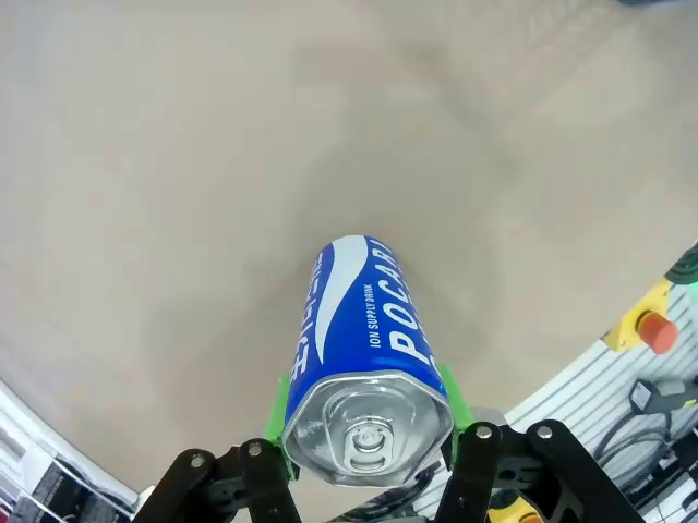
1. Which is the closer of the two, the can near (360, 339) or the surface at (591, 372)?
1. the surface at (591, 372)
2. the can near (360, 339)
2. the can near (360, 339)
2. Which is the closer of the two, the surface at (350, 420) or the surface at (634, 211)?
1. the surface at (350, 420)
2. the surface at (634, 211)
1. the surface at (350, 420)
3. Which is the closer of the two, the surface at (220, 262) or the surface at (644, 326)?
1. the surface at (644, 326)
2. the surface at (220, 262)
2. the surface at (220, 262)
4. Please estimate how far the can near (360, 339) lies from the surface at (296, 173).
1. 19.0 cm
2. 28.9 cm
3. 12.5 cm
3. 12.5 cm
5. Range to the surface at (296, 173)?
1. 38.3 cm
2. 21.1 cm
2. 21.1 cm
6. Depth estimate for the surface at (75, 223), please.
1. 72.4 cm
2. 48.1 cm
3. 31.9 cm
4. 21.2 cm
4. 21.2 cm
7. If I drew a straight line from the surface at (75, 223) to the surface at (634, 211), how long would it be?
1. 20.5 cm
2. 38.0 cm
2. 38.0 cm
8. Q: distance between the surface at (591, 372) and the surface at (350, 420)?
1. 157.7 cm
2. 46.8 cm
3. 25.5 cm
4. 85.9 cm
2. 46.8 cm
